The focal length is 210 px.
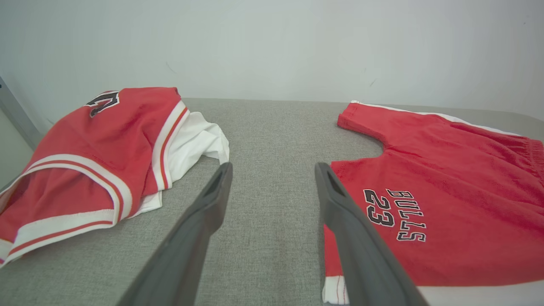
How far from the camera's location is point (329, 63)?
1.838 feet

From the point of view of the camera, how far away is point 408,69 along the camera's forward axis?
569 millimetres

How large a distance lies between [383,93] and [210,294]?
65.0 centimetres

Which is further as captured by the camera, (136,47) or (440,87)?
(440,87)

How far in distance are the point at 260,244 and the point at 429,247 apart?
15.3 cm

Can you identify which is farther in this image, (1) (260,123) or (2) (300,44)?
(2) (300,44)

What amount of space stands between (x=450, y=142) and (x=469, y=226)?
0.428ft

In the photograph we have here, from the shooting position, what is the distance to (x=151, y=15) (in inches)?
19.33

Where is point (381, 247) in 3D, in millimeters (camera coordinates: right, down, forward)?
(34, 31, 63)

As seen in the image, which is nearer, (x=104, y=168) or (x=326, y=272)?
(x=326, y=272)

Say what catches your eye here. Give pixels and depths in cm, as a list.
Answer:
- jersey (102, 157): 20.7 cm

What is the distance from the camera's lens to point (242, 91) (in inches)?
23.75

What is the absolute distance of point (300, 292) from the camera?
0.160 m

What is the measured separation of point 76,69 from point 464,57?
1.079 meters

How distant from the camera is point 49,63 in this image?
547 mm

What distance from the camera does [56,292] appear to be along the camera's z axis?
0.152 meters

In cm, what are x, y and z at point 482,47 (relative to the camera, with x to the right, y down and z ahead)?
(57.9, -27.0, 53.3)

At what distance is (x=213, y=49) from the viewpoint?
537 mm
